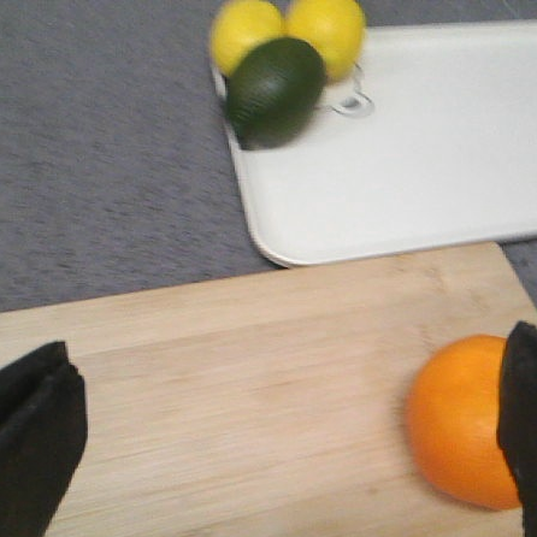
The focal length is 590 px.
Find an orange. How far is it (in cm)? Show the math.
Position in the image: (453, 403)
Edges: (452, 343), (466, 501)
Size in the image = √((466 − 452)² + (501 − 343)²) = 159 px
Actual size ≈ 6.9 cm
Depth = focal length × actual size / size in the image = 590 × 6.9 / 159 = 25.6 cm
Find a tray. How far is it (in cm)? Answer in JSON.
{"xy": [466, 133], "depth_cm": 47.4}
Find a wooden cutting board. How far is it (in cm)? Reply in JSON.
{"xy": [247, 454], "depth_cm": 27.3}
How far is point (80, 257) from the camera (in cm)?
35.5
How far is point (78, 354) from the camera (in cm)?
29.5
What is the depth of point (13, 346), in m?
0.294
